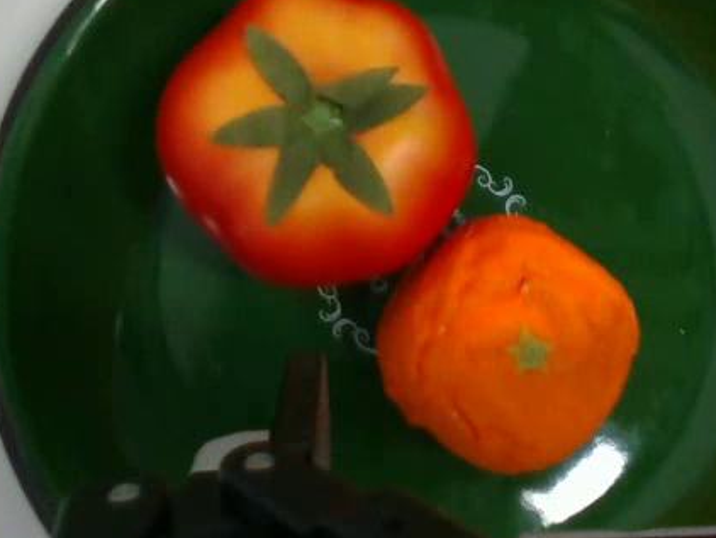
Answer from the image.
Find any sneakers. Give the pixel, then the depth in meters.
Sneakers not visible.

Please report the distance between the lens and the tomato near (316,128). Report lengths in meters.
0.227 m.

